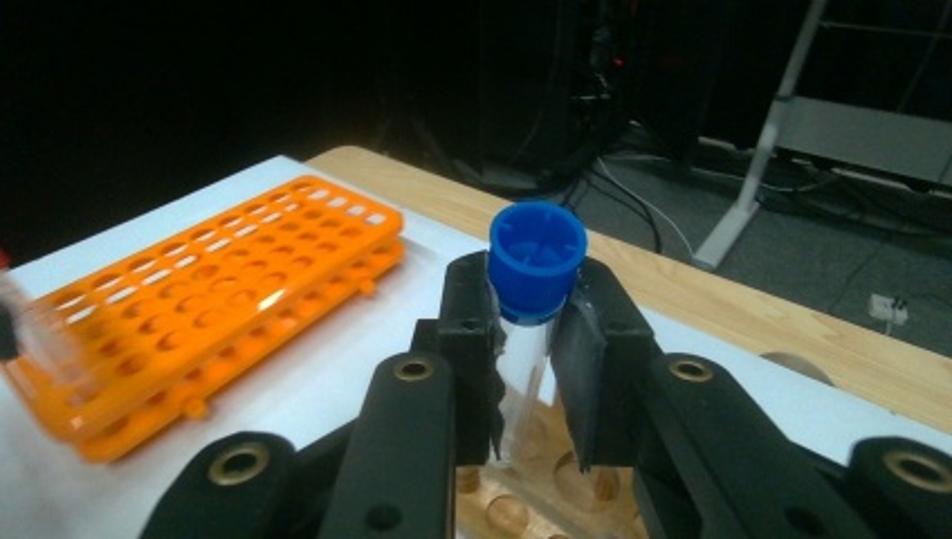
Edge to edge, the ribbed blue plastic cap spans thirteen millimetres.
